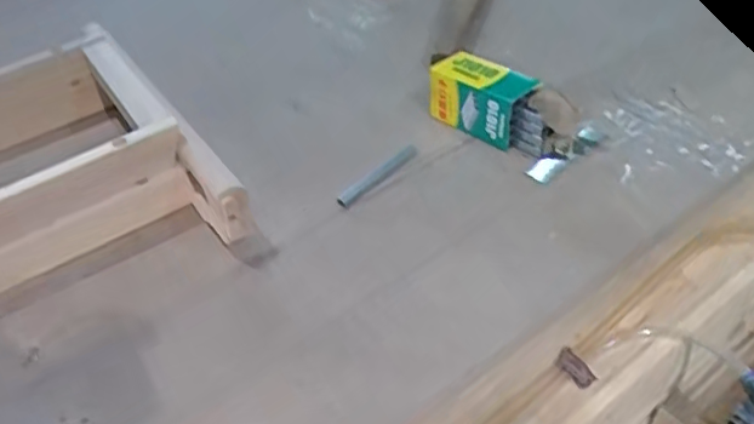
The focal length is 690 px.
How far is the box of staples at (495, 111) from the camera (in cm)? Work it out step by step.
Edges: (429, 76), (574, 134)
True size ~ 17.2 cm
Size in pixels = sqrt((574 - 429)**2 + (134 - 76)**2) = 156 px
Distance = focal length * true size / size in pixels = 690 * 17.2 / 156 = 76.1 cm
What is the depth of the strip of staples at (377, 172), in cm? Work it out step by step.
Edges: (338, 204), (415, 147)
True size ~ 10.2 cm
Size in pixels = sqrt((415 - 338)**2 + (204 - 147)**2) = 96 px
Distance = focal length * true size / size in pixels = 690 * 10.2 / 96 = 73.3 cm
